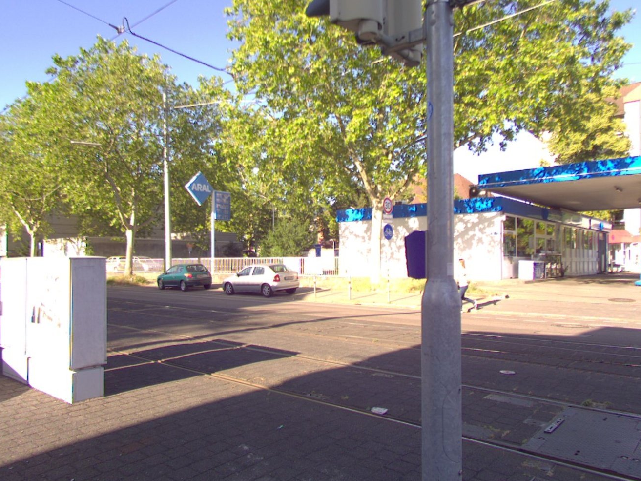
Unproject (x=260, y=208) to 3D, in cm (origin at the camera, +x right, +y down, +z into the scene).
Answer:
(-708, -366, 5743)

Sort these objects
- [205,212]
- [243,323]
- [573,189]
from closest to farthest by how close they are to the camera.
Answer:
[243,323]
[573,189]
[205,212]

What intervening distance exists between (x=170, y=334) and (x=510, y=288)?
15.5 meters

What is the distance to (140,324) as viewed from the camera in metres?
10.6

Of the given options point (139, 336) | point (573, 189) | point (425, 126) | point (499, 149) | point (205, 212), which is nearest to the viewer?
point (425, 126)

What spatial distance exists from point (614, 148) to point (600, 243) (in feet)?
39.3

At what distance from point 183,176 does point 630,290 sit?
28181 millimetres

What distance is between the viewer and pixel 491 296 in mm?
17719

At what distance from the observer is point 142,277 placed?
35896mm

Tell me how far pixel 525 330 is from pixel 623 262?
4673cm

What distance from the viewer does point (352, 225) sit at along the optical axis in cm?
2851

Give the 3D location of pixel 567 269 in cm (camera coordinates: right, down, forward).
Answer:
(1355, 158, 2702)

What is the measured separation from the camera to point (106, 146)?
3076 centimetres

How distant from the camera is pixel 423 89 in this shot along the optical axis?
1.88 m

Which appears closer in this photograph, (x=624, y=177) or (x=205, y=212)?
(x=624, y=177)

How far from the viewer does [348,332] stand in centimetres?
906

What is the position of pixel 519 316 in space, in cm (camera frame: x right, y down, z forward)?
(549, 206, 1355)

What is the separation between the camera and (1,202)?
146 feet

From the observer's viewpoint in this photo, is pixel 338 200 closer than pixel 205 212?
No

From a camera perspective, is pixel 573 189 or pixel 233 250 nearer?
pixel 573 189

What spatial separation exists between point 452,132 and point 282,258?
30.7 meters

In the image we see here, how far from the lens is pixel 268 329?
31.2 feet

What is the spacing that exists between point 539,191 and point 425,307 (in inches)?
474
